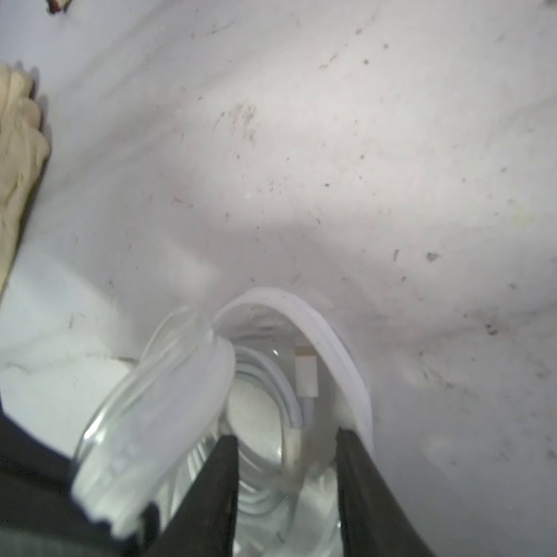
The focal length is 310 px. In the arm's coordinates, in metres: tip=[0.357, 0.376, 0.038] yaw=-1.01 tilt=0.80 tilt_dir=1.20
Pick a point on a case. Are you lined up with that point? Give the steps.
Case: at (346, 357)
Going straight down, the gripper lands at: (313, 433)
Gap right in the picture ≈ 0.013 m
Gap up in the picture ≈ 0.025 m
Picture right, in the arm's axes = (cos(yaw), sin(yaw)) = (cos(-1.01), sin(-1.01)) = (0.532, -0.847)
Picture up, in the arm's axes = (-sin(yaw), cos(yaw)) = (0.847, 0.532)
Move = gap right * picture right + gap up * picture up = 0.013 * (0.532, -0.847) + 0.025 * (0.847, 0.532) = (0.028, 0.002) m
Goal = tip + move = (0.357, 0.376) + (0.028, 0.002) = (0.385, 0.378) m
Length of the move = sqrt(0.028^2 + 0.002^2) = 0.028 m
Lined up (within 0.02 m)? 0.028 >= 0.02, so no
